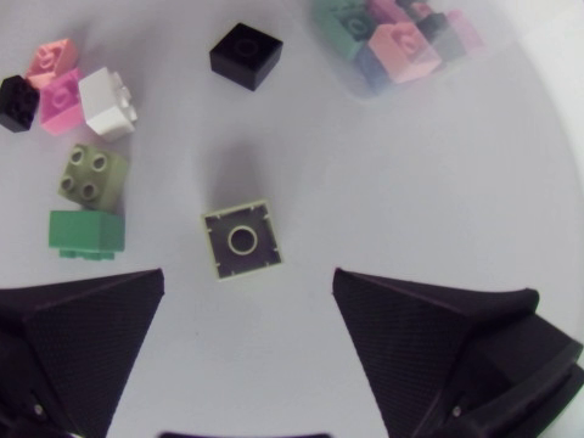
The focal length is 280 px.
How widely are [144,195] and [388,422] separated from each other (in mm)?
155

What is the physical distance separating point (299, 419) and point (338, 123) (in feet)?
0.607

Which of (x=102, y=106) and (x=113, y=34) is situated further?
(x=113, y=34)

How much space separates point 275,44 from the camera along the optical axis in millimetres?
138

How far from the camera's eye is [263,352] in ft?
0.459

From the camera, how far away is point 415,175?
171 mm

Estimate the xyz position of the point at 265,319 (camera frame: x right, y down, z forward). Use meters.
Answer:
(-0.013, 0.054, 0.142)

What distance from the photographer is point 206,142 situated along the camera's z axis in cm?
14.6

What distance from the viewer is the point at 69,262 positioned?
0.122 meters

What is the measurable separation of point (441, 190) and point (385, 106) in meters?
0.070

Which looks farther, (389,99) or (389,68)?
(389,99)

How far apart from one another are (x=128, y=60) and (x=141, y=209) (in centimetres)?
10.8

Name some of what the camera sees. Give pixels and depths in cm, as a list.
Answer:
- olive four-stud brick (94, 173): 11.3 cm
- pale yellow-green brick (241, 239): 12.5 cm
- lone black brick (247, 55): 13.5 cm
- green brick (86, 235): 10.0 cm

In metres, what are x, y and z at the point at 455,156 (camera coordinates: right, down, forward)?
(0.127, -0.045, 0.182)

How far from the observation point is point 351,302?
10.0 cm

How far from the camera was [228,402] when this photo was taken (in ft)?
0.434

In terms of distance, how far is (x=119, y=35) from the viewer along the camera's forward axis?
0.141 meters
